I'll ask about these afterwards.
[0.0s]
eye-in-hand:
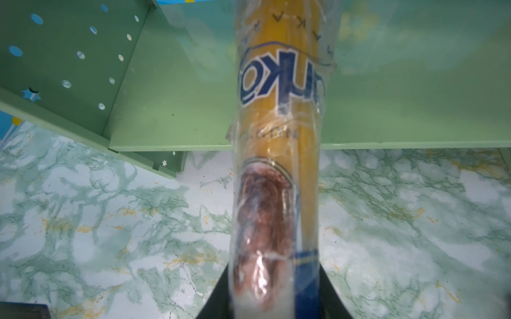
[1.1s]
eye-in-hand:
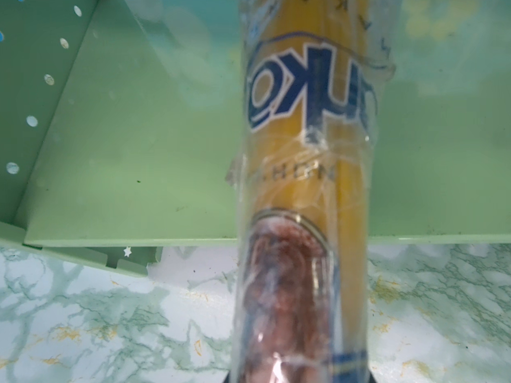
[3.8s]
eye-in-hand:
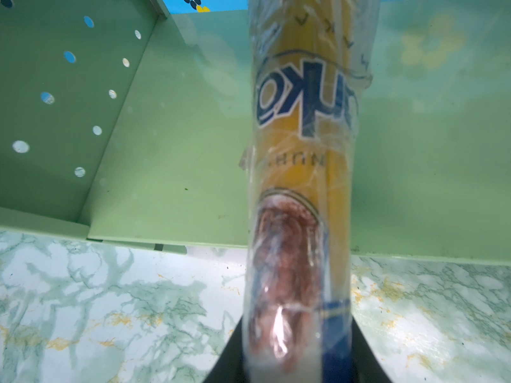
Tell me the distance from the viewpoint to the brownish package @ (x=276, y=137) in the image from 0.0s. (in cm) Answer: Close to 6.1 centimetres.
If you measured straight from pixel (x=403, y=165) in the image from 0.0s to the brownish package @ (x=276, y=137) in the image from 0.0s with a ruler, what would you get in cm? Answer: The distance is about 28.8 centimetres.
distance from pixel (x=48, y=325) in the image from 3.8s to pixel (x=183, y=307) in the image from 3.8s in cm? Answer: It's about 15.3 centimetres.
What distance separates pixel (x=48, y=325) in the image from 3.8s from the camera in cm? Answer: Its depth is about 27.4 centimetres.
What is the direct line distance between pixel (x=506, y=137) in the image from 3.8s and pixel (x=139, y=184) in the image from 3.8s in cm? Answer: Approximately 25.2 centimetres.
